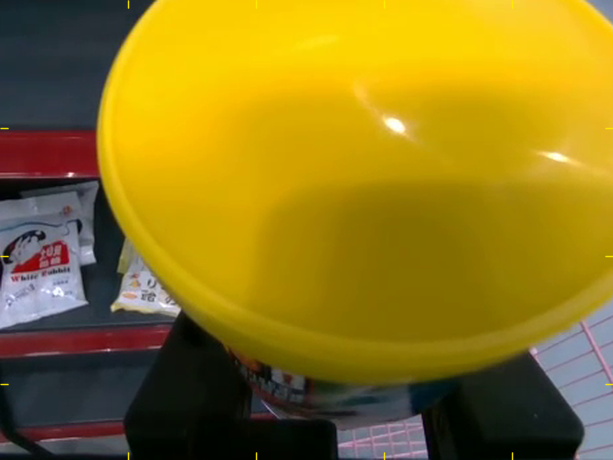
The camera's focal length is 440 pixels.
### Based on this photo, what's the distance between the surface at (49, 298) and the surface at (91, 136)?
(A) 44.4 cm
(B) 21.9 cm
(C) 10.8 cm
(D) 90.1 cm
(A)

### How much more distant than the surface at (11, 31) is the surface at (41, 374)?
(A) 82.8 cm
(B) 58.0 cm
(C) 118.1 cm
(B)

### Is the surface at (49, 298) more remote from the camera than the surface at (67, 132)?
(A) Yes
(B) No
(A)

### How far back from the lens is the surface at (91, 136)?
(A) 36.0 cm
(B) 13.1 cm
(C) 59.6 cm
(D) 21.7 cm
(A)

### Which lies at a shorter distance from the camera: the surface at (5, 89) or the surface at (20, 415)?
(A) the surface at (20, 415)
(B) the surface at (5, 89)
(B)

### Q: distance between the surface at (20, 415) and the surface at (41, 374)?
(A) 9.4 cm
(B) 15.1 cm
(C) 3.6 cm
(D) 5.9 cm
(A)

